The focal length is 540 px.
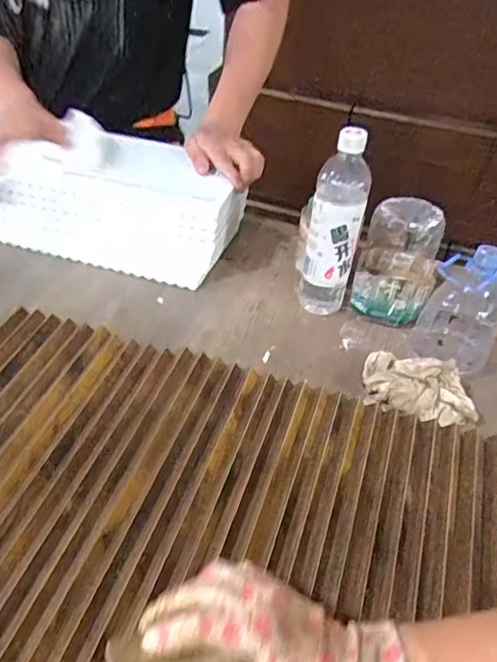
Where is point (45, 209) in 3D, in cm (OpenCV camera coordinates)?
(-29.5, -15.9, 84.2)

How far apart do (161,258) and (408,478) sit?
1.614 feet

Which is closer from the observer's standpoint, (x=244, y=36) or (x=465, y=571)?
(x=465, y=571)

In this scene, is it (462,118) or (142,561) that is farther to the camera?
(462,118)

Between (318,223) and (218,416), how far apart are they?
0.302 metres

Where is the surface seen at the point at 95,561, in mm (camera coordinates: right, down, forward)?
(-126, 190, 405)

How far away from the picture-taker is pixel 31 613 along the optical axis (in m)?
0.361

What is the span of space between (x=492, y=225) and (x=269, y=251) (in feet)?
4.818

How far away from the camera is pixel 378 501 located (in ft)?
1.576

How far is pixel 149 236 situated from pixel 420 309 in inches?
15.68

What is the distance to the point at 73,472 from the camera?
488 millimetres

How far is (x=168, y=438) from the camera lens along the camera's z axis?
528 millimetres

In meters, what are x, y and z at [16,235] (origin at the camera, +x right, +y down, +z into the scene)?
(-0.352, -0.129, 0.869)

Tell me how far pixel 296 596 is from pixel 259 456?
0.633 feet

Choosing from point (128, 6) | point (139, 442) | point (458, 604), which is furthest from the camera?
point (128, 6)

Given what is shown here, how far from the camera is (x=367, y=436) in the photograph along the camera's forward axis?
542mm

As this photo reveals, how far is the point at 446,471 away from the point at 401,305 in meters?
0.297

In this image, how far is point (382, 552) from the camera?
1.427 feet

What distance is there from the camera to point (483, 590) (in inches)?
16.23

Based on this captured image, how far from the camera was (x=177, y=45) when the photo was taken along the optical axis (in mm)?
1103

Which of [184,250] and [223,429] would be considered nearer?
[223,429]

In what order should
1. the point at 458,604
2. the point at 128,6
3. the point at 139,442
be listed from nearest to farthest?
the point at 458,604 < the point at 139,442 < the point at 128,6

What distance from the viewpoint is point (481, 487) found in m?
0.511
